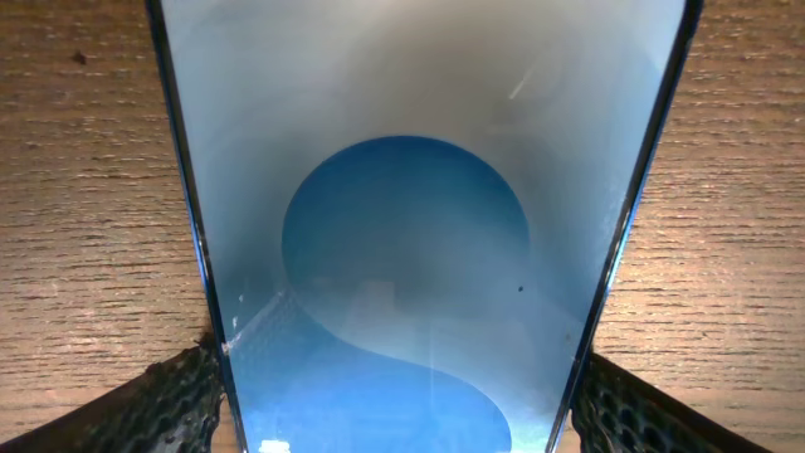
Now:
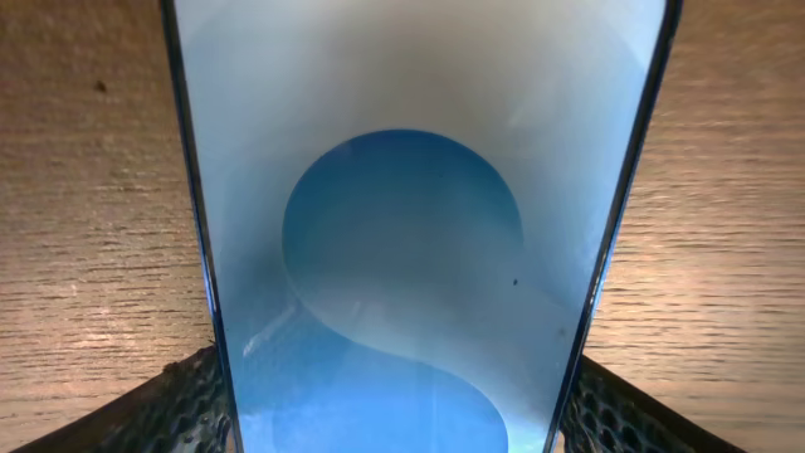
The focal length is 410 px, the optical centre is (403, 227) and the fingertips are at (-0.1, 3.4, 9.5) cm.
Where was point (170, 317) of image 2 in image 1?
[161, 319]
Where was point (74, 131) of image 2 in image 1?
[51, 109]
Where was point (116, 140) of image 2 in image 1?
[98, 120]
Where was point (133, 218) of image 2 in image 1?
[120, 209]
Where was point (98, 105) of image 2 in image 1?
[77, 79]
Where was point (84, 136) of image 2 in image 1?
[63, 115]
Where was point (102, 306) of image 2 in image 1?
[86, 307]
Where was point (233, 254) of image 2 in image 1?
[229, 250]
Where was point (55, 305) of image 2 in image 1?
[35, 306]
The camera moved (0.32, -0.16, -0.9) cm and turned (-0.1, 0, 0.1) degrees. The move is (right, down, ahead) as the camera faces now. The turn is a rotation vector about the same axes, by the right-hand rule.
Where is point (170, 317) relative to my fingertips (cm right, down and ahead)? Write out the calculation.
Same point in image 1: (161, 319)
Lens distortion: small
Corrected for the turn = (161, 319) rotated by (0.1, 0, -0.1) degrees = (161, 319)
Disparity in x = 161 - 170 = -9 px, too small to triangulate
Depth by eye: about 10.0 cm
Right of the camera = (x - centre x) * depth / focal length = (170 - 403) * 10.0 / 410 = -5.7 cm
Down from the camera = (y - centre y) * depth / focal length = (317 - 227) * 10.0 / 410 = 2.2 cm
Offset = (right, down, depth) - fingertips = (-5.7, 2.2, 10.0) - (-0.1, 3.4, 9.5) = (-5.6, -1.2, 0.5) cm
Between the fingers? no
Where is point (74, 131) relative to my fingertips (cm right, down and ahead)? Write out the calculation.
Same point in image 1: (51, 109)
Lens distortion: small
Corrected for the turn = (51, 109) rotated by (0.1, 0, -0.1) degrees = (51, 109)
Disparity in x = 51 - 74 = -23 px
Pixels from centre = 51 - 403 = -352 px
Depth = (focal length * move right - pixels from centre * move ahead) / disparity = (410 * 0.32 - (-352) * (-0.9)) / (-23) = (131.2 - 316.8) / (-23) = -185.6 / (-23) = 8.1 cm
Right of the camera = (x - centre x) * depth / focal length = (74 - 403) * 8.1 / 410 = -6.5 cm
Down from the camera = (y - centre y) * depth / focal length = (131 - 227) * 8.1 / 410 = -1.9 cm
Offset = (right, down, depth) - fingertips = (-6.5, -1.9, 8.1) - (-0.1, 3.4, 9.5) = (-6.4, -5.3, -1.4) cm
Between the fingers? no
